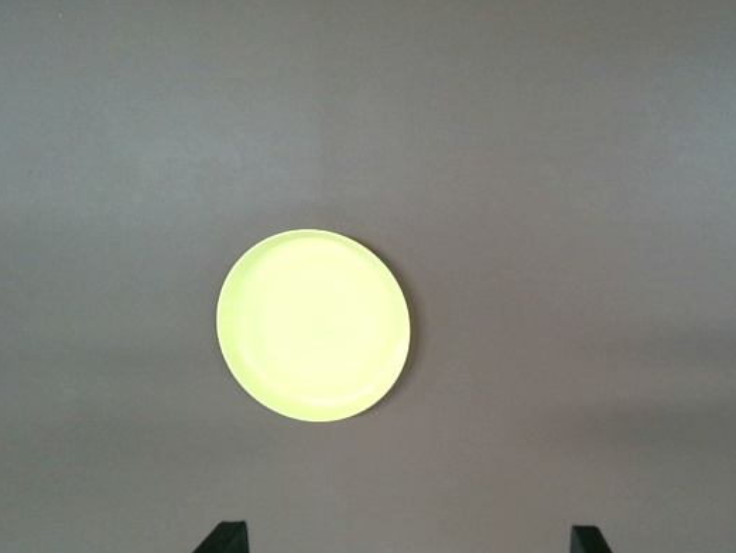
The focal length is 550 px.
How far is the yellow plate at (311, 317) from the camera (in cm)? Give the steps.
Physical size ~ 18.5 cm
Edge pixels: (216, 325), (408, 325)
Size in pixels = 408 - 216 = 192 px
Distance = focal length * physical size / size in pixels = 550 * 18.5 / 192 = 53.0 cm
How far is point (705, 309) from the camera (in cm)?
51.5
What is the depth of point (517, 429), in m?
0.547
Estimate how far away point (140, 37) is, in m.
0.486
